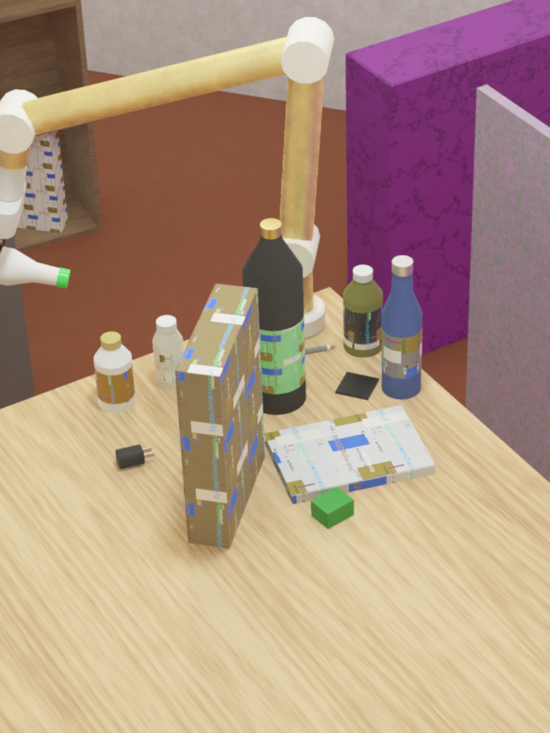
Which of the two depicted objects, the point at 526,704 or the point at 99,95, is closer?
the point at 526,704

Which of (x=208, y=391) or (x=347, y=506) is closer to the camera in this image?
(x=208, y=391)

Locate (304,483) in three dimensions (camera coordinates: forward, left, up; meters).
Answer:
(2.798, -0.041, -0.166)

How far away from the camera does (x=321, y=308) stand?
3107 millimetres

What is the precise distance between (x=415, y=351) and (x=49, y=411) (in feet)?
1.830

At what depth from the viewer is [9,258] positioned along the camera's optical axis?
312.0 centimetres

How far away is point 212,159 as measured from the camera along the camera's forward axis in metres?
5.263

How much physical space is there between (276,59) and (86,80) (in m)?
1.979

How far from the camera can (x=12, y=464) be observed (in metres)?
2.878

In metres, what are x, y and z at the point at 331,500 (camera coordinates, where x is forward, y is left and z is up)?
(2.749, -0.079, -0.187)

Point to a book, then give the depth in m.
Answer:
(349, 454), 2.847 m

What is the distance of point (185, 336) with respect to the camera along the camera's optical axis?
15.173 ft

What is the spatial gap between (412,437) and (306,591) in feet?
1.117

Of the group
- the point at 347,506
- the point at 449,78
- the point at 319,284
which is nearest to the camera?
the point at 347,506

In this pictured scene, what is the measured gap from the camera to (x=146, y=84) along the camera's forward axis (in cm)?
288.6

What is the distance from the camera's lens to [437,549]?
8.871 feet

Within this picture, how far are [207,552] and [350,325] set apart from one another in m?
0.498

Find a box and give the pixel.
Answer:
[220,414]

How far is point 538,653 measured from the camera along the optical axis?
254.0 cm
